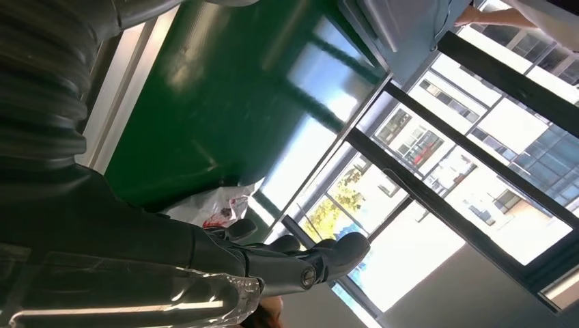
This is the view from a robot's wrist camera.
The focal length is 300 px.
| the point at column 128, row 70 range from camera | 306 millimeters |
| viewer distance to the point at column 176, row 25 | 302 millimeters |
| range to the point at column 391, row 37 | 480 millimeters |
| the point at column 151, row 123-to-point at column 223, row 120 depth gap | 105 millimeters |
